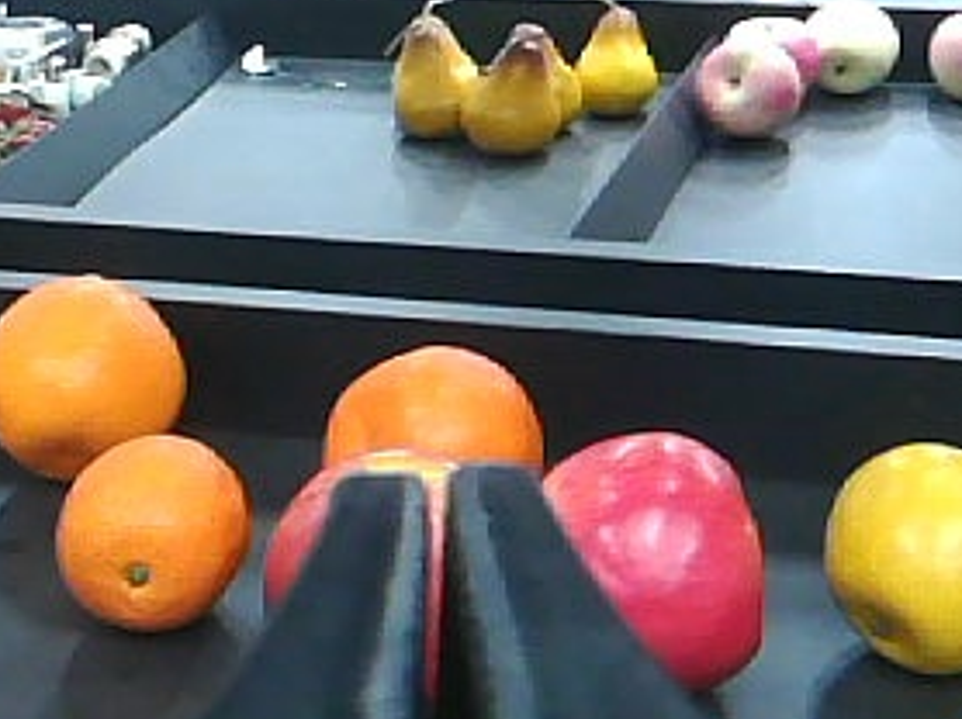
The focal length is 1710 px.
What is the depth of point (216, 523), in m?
0.659
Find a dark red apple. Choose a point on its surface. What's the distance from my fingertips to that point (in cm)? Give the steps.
Where the fingertips would meet: pixel (437, 598), depth ≈ 12.0 cm
Dark red apple: pixel (652, 506), depth ≈ 58.8 cm
Ahead = object depth − fingertip depth = 58.8 − 12.0 = 46.8 cm
Right of the fingertips ≈ 7.4 cm
Down from the fingertips ≈ 8.5 cm
Total distance = √(ahead² + right² + down²) = √(46.8² + 7.4² + 8.5²) = 48.1 cm
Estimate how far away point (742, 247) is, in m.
1.099
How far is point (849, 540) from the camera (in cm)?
63.1
